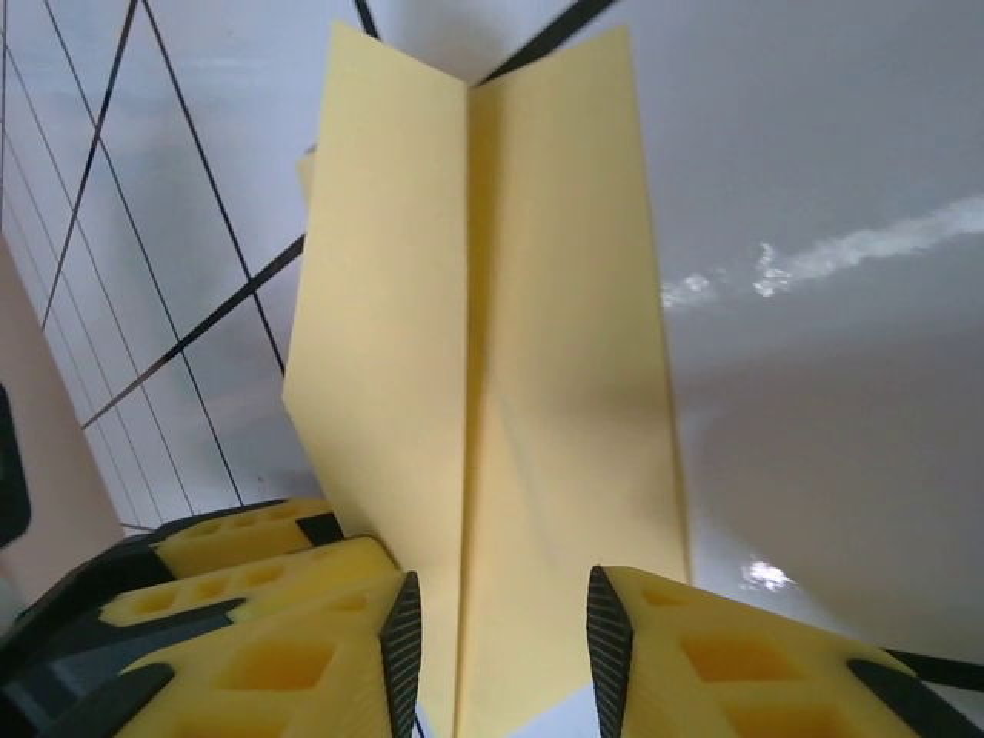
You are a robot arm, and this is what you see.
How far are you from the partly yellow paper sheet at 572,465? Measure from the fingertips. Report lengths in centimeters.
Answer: 3.2
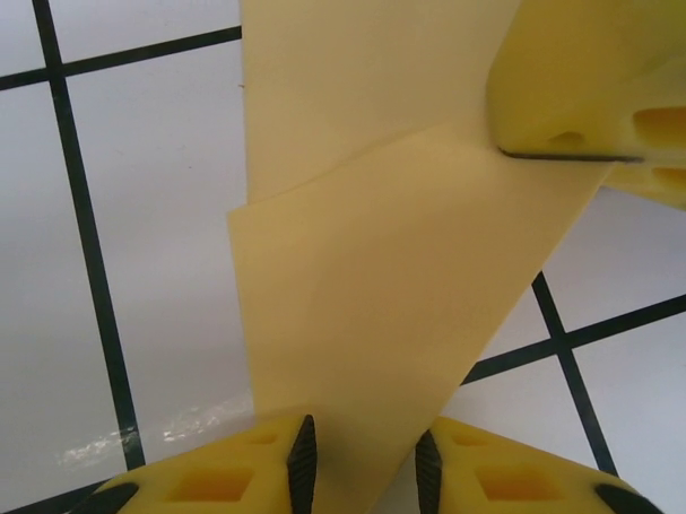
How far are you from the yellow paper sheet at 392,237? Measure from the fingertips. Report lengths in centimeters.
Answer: 4.5
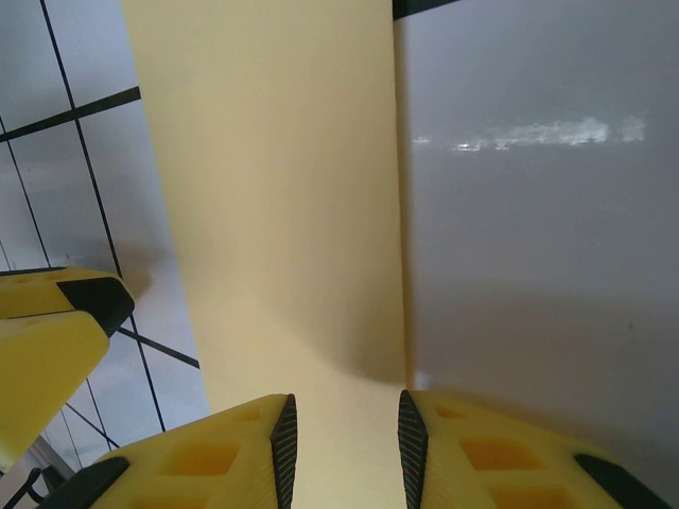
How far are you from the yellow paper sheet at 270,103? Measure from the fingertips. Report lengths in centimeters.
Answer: 7.4
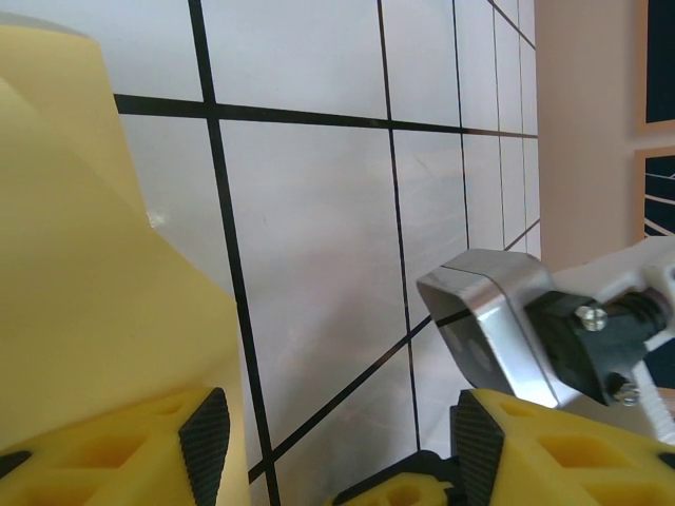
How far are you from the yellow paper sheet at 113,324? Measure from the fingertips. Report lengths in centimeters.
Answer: 5.1
